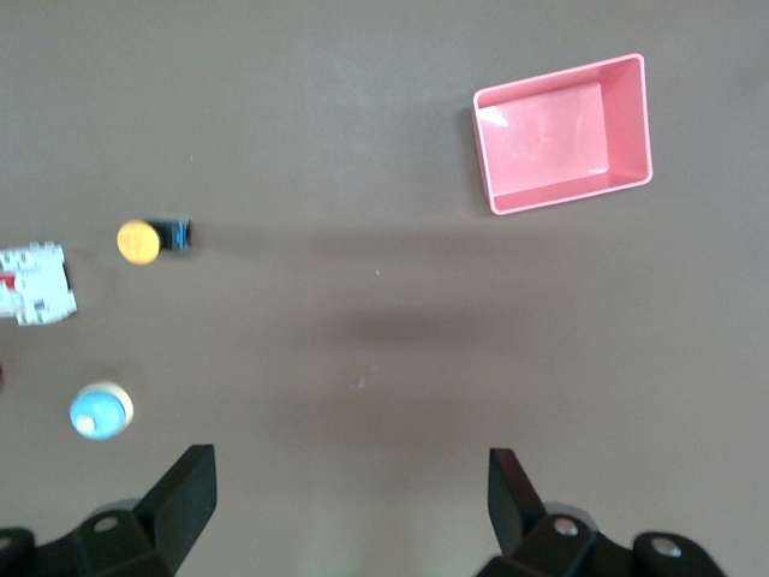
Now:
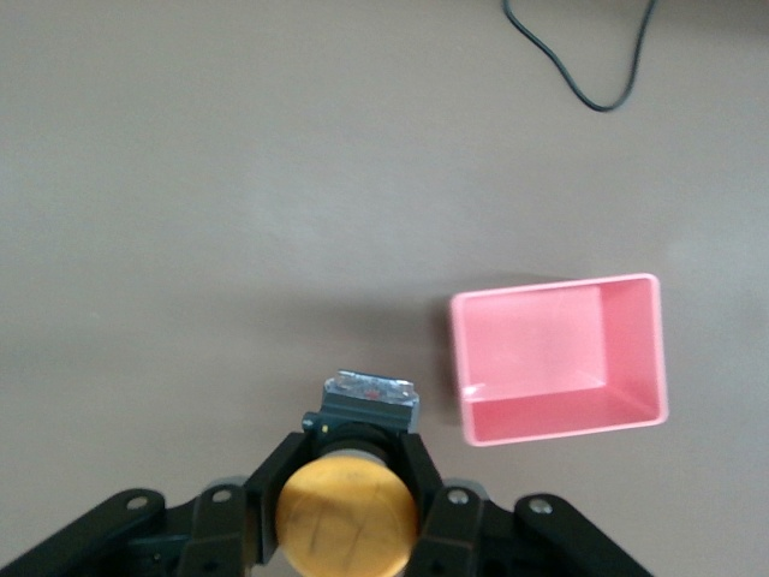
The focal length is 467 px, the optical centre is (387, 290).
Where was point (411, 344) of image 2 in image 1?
[443, 151]
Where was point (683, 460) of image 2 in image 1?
[676, 228]
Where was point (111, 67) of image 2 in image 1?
out of view
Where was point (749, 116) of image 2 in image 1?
out of view
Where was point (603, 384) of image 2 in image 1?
[605, 169]
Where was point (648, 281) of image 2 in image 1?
[637, 61]
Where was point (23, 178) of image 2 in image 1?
[117, 50]
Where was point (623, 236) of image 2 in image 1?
[621, 32]
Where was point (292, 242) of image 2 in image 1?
[337, 75]
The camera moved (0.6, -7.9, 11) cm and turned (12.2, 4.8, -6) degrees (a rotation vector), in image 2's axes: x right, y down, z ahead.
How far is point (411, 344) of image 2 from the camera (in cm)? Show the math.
In image 1: (443, 151)
Lens distortion: small
With the camera's turn undone = (443, 151) rotated by (-12.2, -4.8, 6) degrees = (411, 259)
Disparity in y = 259 - 344 = -85 px
Pixels from centre = 259 - 290 = -31 px
Depth = (focal length × move down - pixels from centre × move ahead) / disparity = (467 × (-7.9) - (-31) × 11) / (-85) = (-3689.3 - (-341)) / (-85) = -3348.3 / (-85) = 39.4 cm
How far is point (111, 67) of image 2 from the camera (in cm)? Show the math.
In image 1: out of view, so can't triangulate
Depth ≈ 37.0 cm
